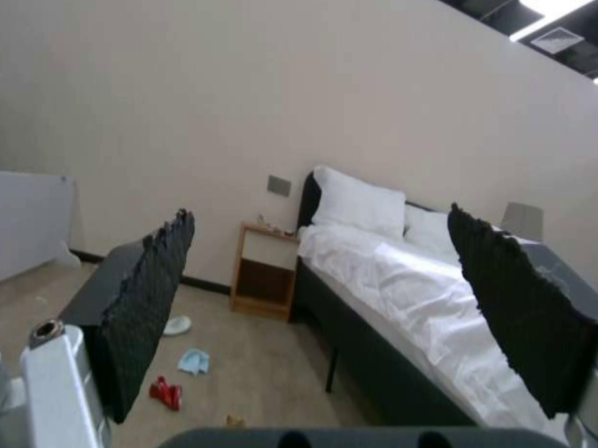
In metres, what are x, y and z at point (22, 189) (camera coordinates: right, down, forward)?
(-1.370, -0.127, 1.548)

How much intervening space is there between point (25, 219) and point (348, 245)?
1.651 m

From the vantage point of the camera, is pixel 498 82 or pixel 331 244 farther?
pixel 498 82

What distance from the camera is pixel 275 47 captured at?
2.302m

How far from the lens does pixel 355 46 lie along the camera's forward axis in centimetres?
241.9

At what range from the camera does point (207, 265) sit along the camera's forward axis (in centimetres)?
232.7

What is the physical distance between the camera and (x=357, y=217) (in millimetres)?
2244

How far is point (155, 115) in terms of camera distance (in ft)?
7.125

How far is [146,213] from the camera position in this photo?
2205 mm

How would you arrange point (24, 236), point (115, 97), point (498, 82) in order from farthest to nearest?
point (498, 82) → point (115, 97) → point (24, 236)

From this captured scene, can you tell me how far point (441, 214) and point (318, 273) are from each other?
4.583ft

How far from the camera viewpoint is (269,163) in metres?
2.387

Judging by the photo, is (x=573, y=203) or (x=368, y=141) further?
(x=573, y=203)

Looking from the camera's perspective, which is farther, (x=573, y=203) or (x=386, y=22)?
(x=573, y=203)

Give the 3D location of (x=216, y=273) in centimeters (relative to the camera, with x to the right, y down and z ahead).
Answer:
(-61.1, 27.7, 234.5)

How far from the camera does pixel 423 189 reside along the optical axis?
8.785 ft

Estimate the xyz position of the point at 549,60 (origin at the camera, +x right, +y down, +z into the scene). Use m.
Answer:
(2.228, -1.090, 2.784)

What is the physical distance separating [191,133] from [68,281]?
1.024 metres

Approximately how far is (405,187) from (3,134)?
9.358 feet

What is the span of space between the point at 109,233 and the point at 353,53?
202.9 cm

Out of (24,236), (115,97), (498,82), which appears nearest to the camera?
(24,236)

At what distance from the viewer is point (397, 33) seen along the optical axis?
246.7 cm

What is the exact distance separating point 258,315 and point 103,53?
5.457 ft
